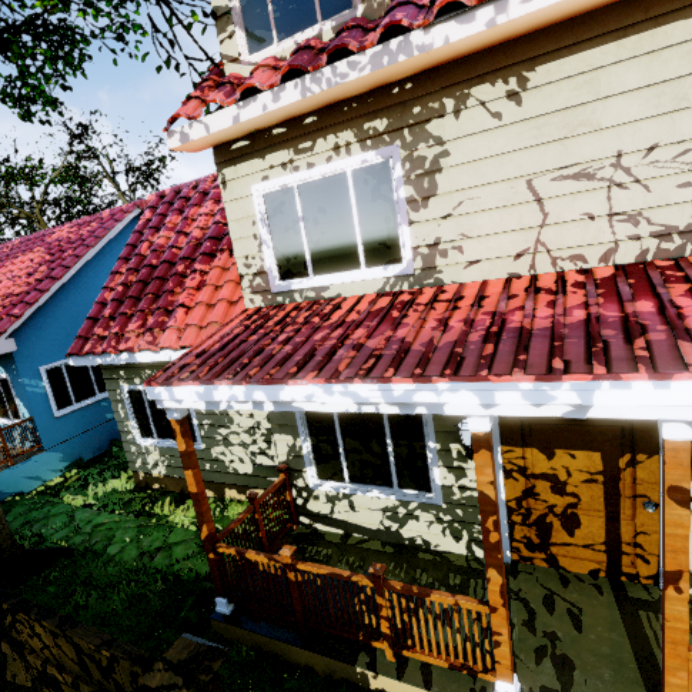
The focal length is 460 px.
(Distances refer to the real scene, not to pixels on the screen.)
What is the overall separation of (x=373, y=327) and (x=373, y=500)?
9.82ft

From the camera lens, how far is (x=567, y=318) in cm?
380

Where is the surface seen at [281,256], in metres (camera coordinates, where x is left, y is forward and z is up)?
(0.88, 6.07, 1.19)

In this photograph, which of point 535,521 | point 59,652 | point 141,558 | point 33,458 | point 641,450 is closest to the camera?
point 59,652

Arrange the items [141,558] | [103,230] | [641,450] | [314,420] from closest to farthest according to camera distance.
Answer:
[641,450]
[314,420]
[141,558]
[103,230]

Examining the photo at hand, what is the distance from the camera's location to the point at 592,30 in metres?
4.17

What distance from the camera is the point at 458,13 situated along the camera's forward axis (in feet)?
13.5

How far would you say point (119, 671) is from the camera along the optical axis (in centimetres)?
274

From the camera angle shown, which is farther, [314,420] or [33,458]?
[33,458]

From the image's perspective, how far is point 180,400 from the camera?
470cm

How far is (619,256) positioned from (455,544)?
12.9ft

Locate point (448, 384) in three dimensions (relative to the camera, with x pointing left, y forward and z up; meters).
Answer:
(-0.73, 3.38, -0.29)

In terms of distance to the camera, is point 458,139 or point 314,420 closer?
point 458,139

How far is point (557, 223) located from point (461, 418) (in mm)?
2363

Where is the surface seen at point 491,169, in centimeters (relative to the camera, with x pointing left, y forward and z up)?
(-144, 476, 177)

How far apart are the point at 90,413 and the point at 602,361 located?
42.9 ft

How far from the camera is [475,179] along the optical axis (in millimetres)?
4836

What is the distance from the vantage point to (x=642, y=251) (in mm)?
4438

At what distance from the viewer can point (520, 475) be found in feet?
18.0

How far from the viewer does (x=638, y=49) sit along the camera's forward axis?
4.09 metres

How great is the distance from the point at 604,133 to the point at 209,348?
4484mm

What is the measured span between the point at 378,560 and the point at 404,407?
11.4 feet

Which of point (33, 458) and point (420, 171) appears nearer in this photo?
point (420, 171)
